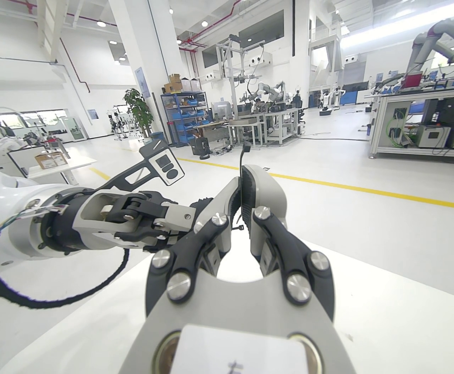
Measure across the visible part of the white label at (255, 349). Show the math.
Physical span: about 3.6 cm
Edge pixels: (177, 349), (304, 349)
Apparent span = 304 - 177 = 127 px
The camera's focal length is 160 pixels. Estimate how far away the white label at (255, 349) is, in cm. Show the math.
Depth = focal length * physical span / apparent span = 160 * 3.6 / 127 = 4.5 cm
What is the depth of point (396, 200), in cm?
159.1
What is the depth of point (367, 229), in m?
1.322
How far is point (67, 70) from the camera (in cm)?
524.9
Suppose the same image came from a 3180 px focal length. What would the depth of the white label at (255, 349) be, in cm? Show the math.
Depth = focal length * physical span / apparent span = 3180 * 3.6 / 127 = 90.1 cm
